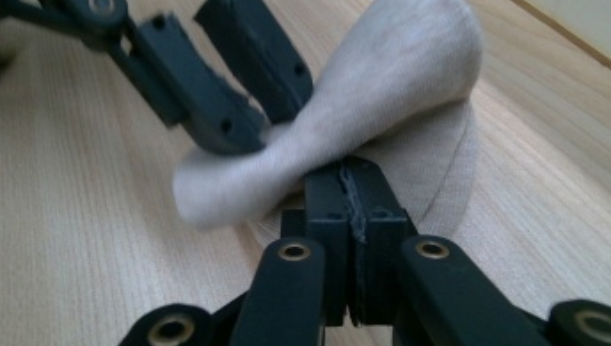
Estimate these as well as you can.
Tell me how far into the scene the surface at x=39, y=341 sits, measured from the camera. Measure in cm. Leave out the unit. 11.6
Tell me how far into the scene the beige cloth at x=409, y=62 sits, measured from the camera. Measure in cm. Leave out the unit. 7.5
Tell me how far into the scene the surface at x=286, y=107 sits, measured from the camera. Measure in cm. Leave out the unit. 10.2
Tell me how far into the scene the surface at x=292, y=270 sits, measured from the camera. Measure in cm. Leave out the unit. 5.7
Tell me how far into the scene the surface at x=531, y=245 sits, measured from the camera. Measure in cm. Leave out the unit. 11.3
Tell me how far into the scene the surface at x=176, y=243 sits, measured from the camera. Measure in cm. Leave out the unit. 12.8
